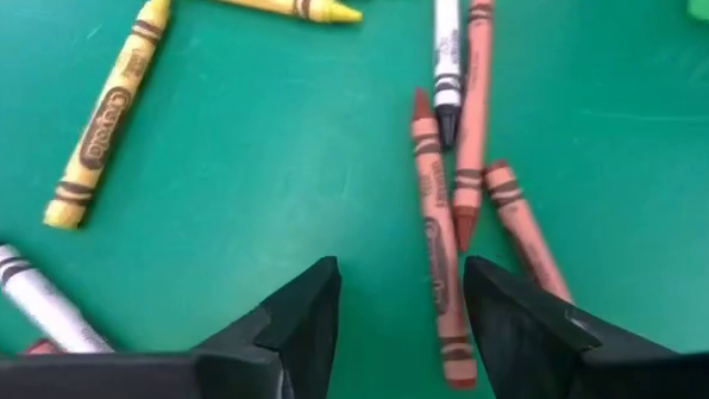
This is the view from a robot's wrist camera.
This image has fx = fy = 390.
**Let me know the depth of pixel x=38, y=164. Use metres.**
0.129

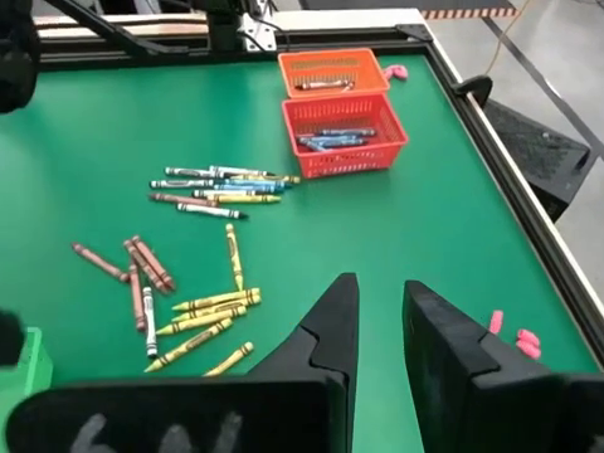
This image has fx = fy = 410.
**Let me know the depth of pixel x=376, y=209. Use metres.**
0.535

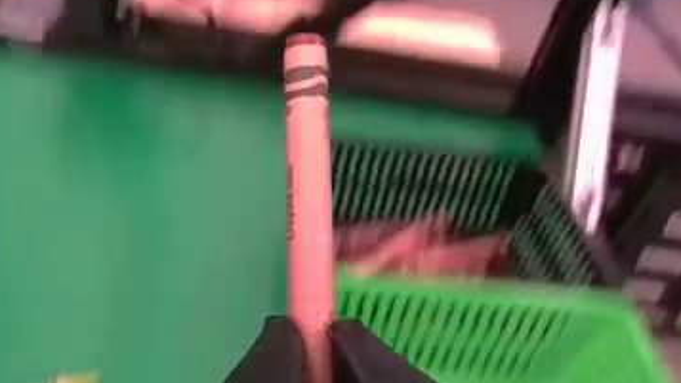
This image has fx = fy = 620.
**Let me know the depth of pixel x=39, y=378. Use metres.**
0.265

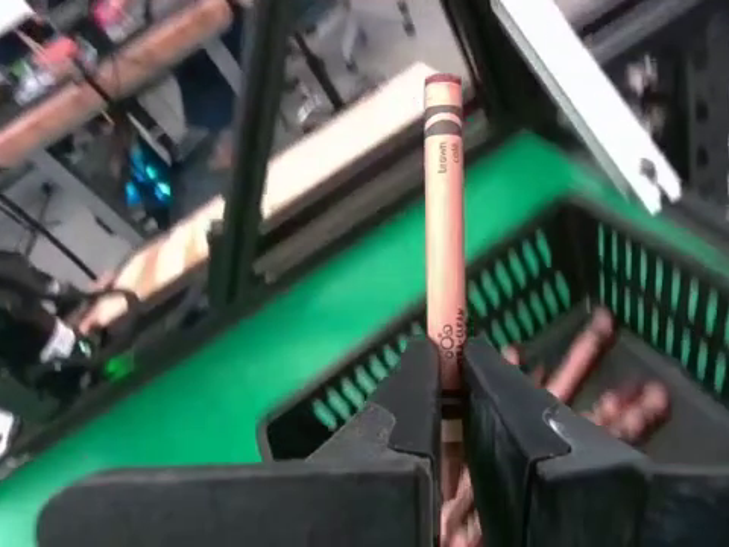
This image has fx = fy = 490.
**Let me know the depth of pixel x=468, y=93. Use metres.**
0.336

